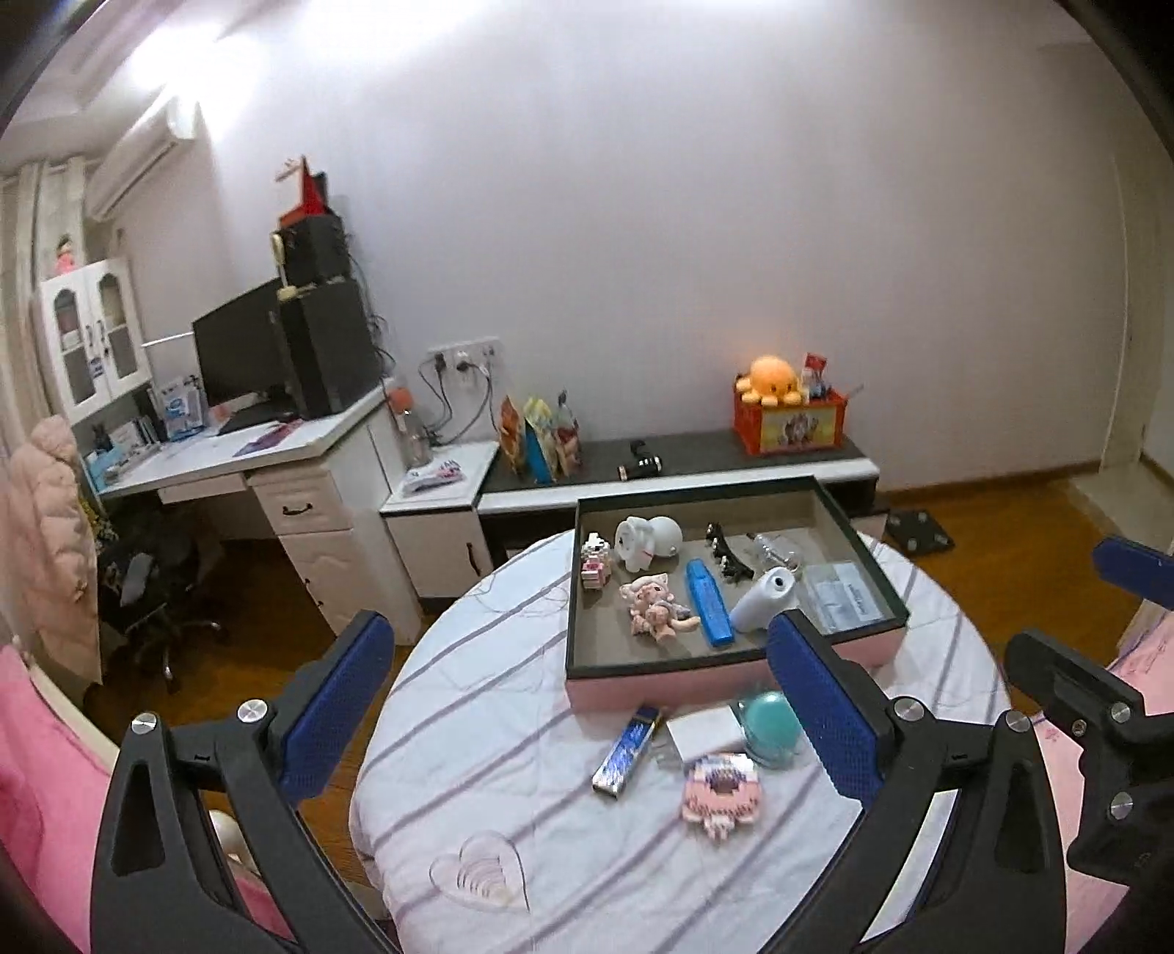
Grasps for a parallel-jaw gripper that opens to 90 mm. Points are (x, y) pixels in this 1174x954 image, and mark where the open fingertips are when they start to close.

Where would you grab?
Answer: [[624, 627], [689, 602]]

